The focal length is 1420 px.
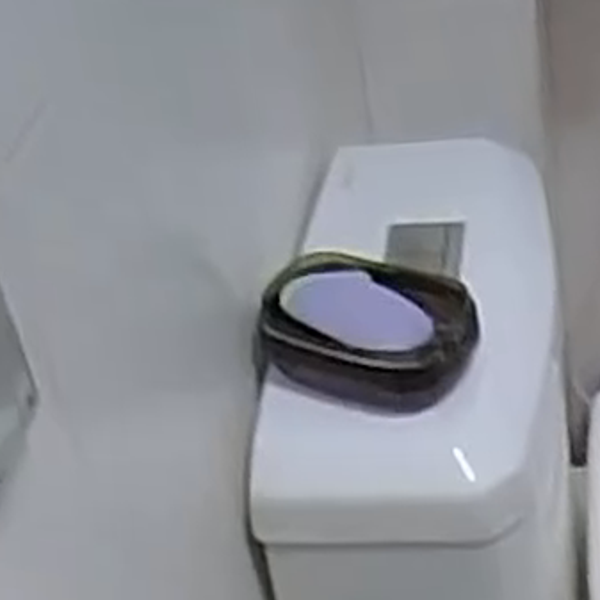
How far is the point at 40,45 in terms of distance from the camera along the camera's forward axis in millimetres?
1130

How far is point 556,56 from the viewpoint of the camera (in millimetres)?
1207

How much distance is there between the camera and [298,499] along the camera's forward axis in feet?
2.42

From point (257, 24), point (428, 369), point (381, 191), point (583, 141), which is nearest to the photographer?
point (428, 369)

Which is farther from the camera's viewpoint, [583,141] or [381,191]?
[583,141]

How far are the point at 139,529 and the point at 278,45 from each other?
48.9cm

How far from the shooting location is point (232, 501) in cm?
79.7

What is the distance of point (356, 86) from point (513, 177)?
0.36 meters

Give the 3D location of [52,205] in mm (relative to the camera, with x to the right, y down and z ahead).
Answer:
(-222, -84, 1290)

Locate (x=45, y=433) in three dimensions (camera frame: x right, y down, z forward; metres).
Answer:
(-0.136, 0.071, 0.765)

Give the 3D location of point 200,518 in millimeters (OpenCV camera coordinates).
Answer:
(-56, 123, 800)

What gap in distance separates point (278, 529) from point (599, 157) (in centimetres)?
71.8

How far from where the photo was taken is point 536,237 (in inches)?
34.51

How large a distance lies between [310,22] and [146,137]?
192 millimetres

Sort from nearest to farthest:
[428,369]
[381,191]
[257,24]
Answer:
1. [428,369]
2. [381,191]
3. [257,24]

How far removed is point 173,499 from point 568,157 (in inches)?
26.47

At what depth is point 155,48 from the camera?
113.6 cm

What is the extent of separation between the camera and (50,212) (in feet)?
4.25

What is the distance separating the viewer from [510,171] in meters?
0.89

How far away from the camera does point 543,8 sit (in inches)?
45.11

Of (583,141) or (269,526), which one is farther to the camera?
(583,141)

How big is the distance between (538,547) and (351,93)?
0.47 m

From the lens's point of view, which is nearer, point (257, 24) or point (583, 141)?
point (257, 24)
